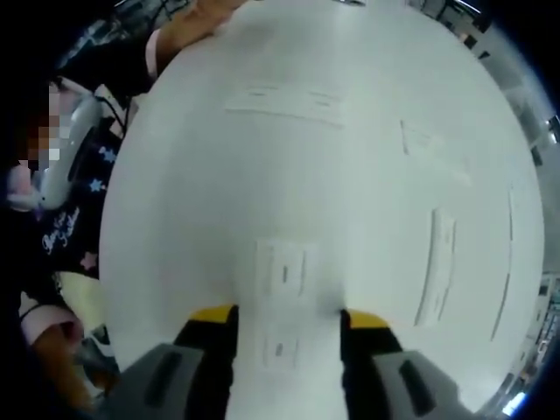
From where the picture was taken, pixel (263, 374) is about eleven centimetres away.
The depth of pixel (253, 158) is twelve centimetres.
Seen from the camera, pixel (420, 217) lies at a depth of twelve centimetres.
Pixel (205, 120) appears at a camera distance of twelve centimetres.
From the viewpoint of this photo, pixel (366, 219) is twelve centimetres away.
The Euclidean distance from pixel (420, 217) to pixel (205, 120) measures nineteen centimetres.
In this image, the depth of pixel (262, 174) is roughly twelve centimetres.
